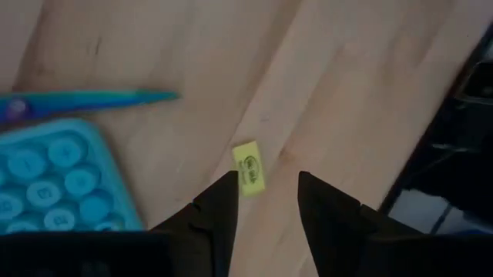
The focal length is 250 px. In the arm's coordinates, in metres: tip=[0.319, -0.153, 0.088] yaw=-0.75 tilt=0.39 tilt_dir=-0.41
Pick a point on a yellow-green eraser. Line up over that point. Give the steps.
Yellow-green eraser: at (249, 168)
Going straight down, the gripper lands at: (215, 138)
Gap right in the image ≈ 0.029 m
Gap up in the image ≈ -0.029 m
Image right, in the arm's axes = (cos(yaw), sin(yaw)) = (cos(-0.75), sin(-0.75)) = (0.732, -0.682)
Image up, in the arm's axes = (-sin(yaw), cos(yaw)) = (0.682, 0.732)
Move = gap right * image right + gap up * image up = 0.029 * (0.732, -0.682) + (-0.029) * (0.682, 0.732) = (0.001, -0.041) m
Target = tip + move = (0.319, -0.153) + (0.001, -0.041) = (0.320, -0.194) m
Distance to move = sqrt(0.001^2 + (-0.041)^2) = 0.041 m
Already lined up (within 0.02 m)? 0.041 >= 0.02, so no
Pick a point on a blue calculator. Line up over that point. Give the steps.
Blue calculator: at (54, 177)
Going straight down, the gripper lands at: (215, 138)
Gap right in the image ≈ -0.105 m
Gap up in the image ≈ -0.010 m
Image right, in the arm's axes = (cos(yaw), sin(yaw)) = (cos(-0.75), sin(-0.75)) = (0.732, -0.682)
Image up, in the arm's axes = (-sin(yaw), cos(yaw)) = (0.682, 0.732)
Move = gap right * image right + gap up * image up = -0.105 * (0.732, -0.682) + (-0.010) * (0.682, 0.732) = (-0.084, 0.064) m
Target = tip + move = (0.319, -0.153) + (-0.084, 0.064) = (0.235, -0.089) m
Distance to move = sqrt((-0.084)^2 + 0.064^2) = 0.106 m
Already lined up (within 0.02 m)? 0.106 >= 0.02, so no
